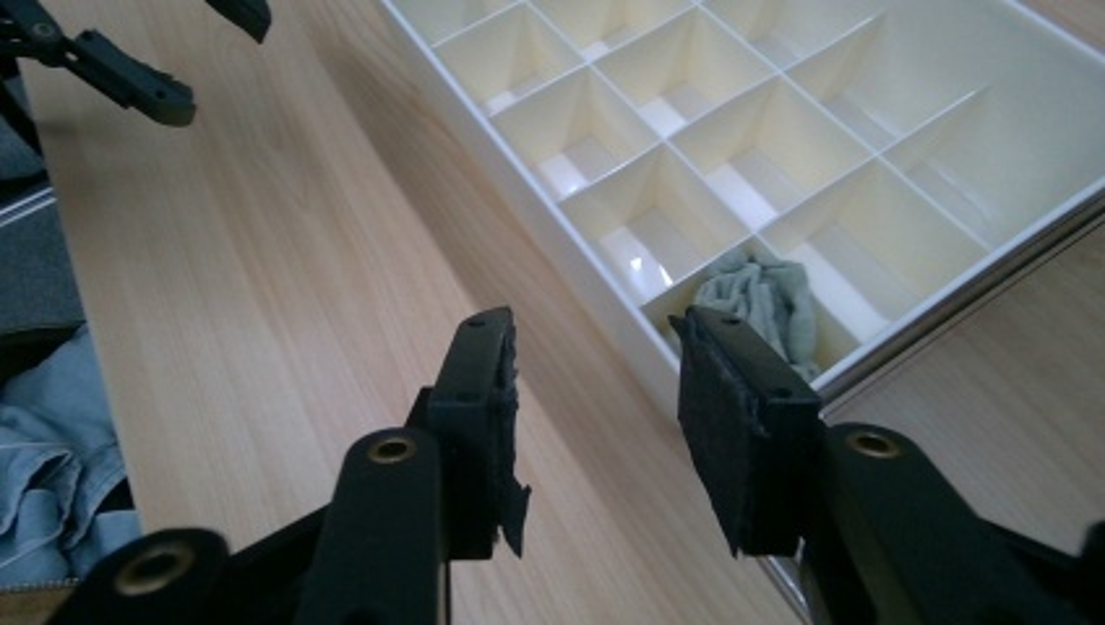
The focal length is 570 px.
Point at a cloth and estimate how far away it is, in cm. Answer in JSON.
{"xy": [770, 305], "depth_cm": 21.6}
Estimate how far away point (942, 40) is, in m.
0.246
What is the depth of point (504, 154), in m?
0.213
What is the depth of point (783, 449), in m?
0.068
